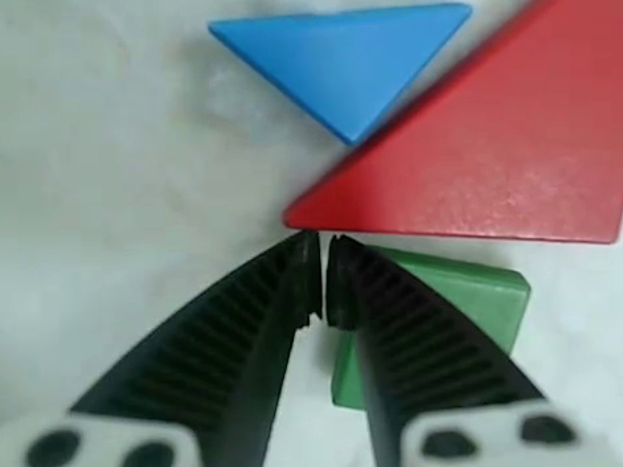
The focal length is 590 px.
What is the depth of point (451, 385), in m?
0.086
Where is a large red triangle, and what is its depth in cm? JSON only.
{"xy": [533, 139], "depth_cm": 11.9}
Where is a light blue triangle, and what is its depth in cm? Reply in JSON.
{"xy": [335, 60], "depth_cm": 10.9}
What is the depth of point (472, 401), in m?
0.083
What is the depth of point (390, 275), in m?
0.112
